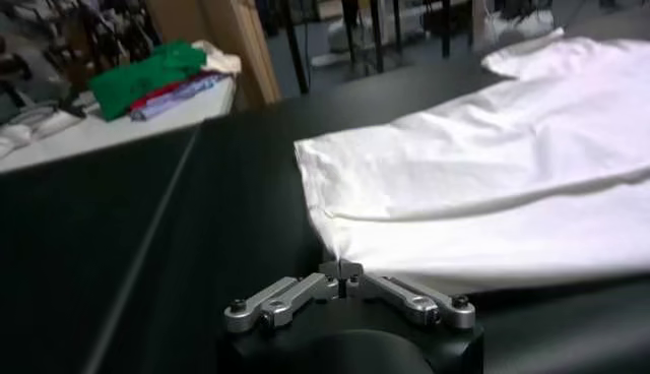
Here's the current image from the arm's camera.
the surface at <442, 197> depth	312mm
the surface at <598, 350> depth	204mm
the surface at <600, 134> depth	341mm
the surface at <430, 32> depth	3666mm
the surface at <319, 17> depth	5724mm
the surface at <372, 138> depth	419mm
